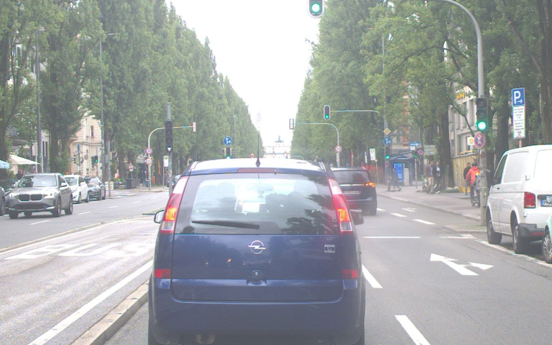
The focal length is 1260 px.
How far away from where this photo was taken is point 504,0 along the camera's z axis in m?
49.5

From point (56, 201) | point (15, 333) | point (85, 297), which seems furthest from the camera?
point (56, 201)

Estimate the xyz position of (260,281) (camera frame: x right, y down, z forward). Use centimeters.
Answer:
(-11, 77, 896)

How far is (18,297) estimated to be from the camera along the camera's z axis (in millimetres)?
13835

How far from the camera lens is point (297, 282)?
8.96 m

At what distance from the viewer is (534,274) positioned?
59.7ft

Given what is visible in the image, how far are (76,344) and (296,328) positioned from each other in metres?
2.27

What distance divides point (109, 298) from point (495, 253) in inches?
411

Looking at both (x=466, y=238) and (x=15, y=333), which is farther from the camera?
(x=466, y=238)

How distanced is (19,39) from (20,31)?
53 cm

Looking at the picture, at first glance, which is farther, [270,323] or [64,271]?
[64,271]

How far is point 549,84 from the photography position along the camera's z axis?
44.8 m

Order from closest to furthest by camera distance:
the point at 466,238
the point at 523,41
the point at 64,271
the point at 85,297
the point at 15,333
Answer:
the point at 15,333 → the point at 85,297 → the point at 64,271 → the point at 466,238 → the point at 523,41

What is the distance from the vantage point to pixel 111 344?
10.7 meters

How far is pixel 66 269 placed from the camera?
58.2ft

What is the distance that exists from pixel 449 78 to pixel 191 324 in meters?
53.0

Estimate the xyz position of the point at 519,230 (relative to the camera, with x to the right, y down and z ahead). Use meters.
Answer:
(4.58, 1.08, 23.55)

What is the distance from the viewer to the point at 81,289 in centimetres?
1501

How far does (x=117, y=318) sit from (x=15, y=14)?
58.8 metres

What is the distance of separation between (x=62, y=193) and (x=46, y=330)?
35279 millimetres

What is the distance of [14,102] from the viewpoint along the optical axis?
67874 millimetres

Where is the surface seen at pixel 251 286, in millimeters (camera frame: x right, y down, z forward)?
(-176, 803, 8936)

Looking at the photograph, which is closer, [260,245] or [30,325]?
[260,245]
